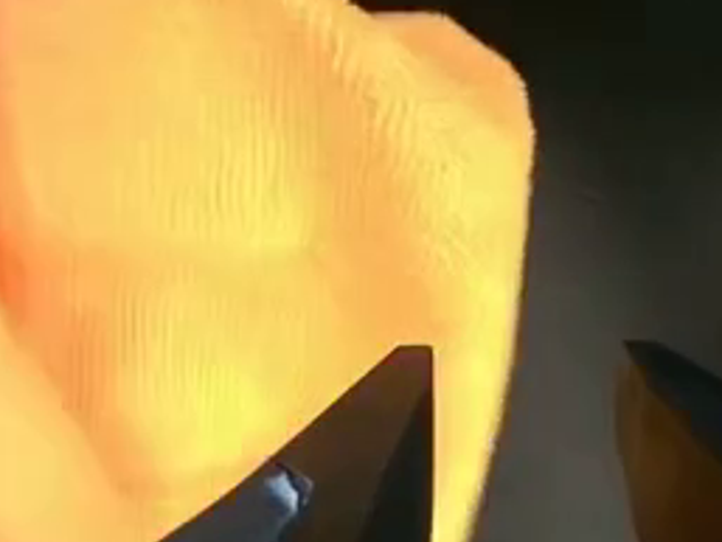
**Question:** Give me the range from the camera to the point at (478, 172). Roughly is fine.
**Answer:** It's roughly 6 in from the lens.

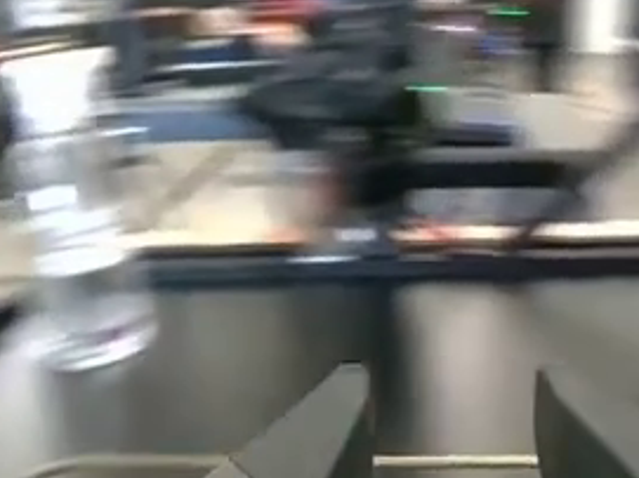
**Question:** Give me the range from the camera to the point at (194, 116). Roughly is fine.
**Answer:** It's roughly 46 in from the lens.

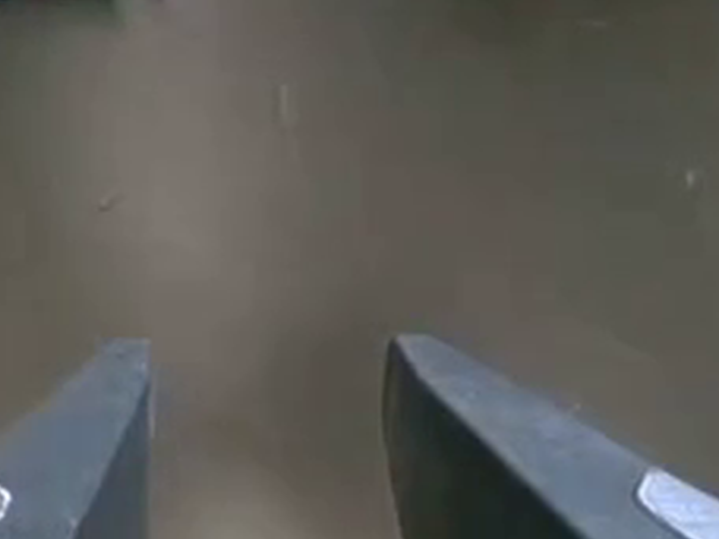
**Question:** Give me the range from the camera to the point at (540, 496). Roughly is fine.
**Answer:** It's roughly 3 in from the lens.

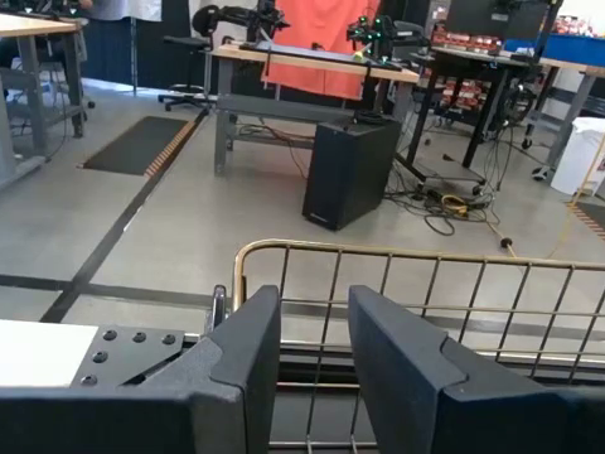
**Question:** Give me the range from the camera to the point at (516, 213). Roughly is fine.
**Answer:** It's roughly 117 in from the lens.

